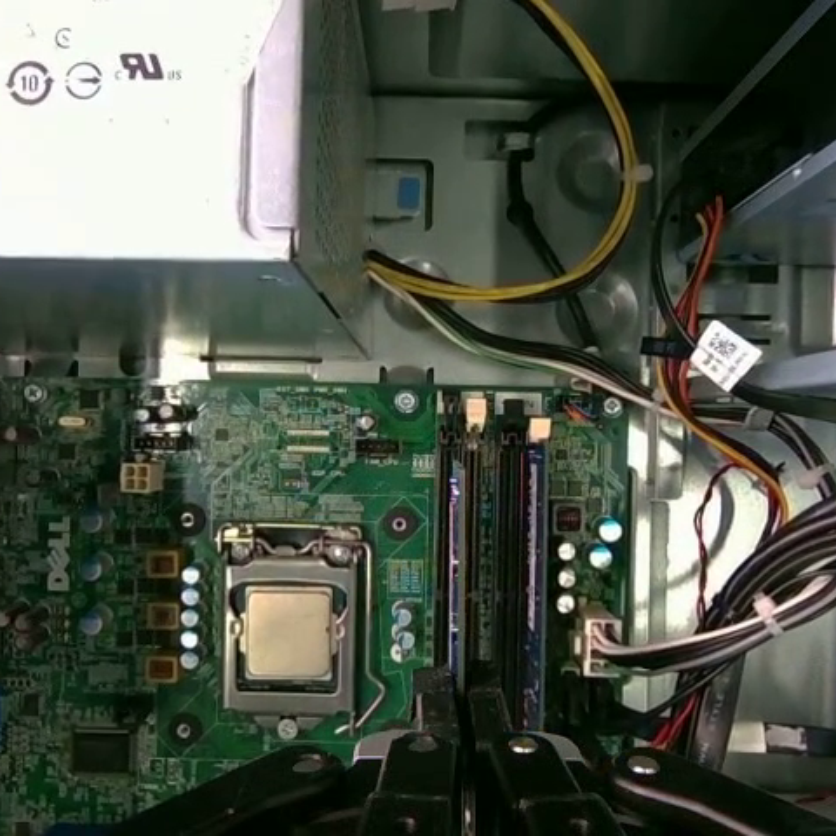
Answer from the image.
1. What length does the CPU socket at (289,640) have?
About 6.6 cm
